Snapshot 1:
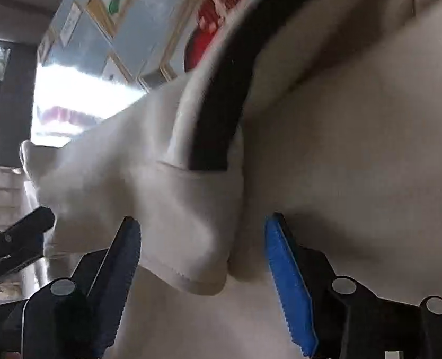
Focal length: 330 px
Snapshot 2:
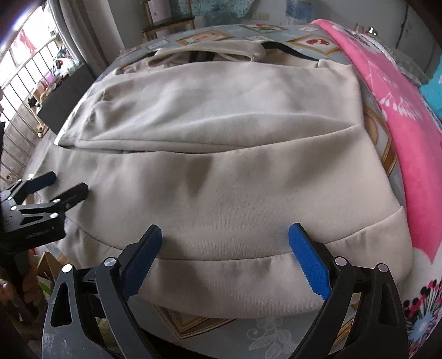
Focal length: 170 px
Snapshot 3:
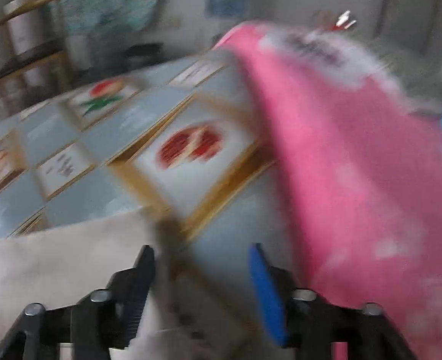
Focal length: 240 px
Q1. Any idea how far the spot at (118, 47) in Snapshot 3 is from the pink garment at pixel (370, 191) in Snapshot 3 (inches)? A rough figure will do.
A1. ~64 inches

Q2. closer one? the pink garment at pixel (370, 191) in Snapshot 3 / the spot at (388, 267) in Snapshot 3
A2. The spot at (388, 267) in Snapshot 3 is closer.

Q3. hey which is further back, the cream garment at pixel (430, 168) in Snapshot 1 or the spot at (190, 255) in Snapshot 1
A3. That's the spot at (190, 255) in Snapshot 1.

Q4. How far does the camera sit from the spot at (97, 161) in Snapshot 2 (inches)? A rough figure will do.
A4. Around 6 inches.

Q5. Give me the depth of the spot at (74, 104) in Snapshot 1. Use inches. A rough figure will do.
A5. Roughly 13 inches.

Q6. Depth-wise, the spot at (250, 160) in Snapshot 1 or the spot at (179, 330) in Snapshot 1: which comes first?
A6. Closer: the spot at (250, 160) in Snapshot 1

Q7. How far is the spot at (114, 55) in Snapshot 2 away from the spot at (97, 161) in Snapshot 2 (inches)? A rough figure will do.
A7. The distance is about 70 inches.

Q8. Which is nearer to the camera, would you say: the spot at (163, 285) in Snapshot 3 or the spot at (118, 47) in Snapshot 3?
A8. It's the spot at (163, 285) in Snapshot 3.

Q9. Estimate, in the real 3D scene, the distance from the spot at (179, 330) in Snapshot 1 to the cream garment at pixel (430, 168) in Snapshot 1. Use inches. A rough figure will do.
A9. Straight line: 6 inches.

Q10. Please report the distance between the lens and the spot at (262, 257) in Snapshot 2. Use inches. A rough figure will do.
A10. Estimated at 4 inches.

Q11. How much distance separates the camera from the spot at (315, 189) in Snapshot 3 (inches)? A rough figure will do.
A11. Estimated at 7 inches.

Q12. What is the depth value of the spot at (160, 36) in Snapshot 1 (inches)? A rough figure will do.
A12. Close to 9 inches.

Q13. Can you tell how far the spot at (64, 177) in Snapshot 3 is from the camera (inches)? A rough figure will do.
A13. Roughly 8 inches.

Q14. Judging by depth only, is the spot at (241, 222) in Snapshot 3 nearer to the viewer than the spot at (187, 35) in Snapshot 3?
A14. Yes.

